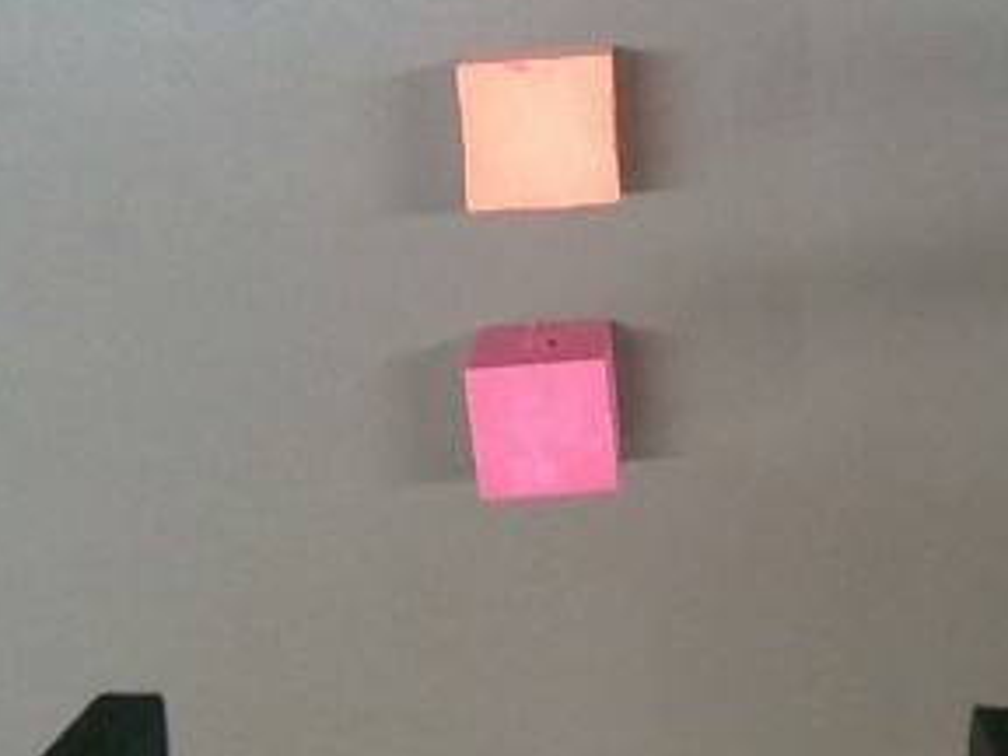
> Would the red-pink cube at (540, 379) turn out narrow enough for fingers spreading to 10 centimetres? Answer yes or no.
Yes
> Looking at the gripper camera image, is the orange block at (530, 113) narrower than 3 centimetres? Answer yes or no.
No
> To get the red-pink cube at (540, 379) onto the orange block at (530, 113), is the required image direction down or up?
up
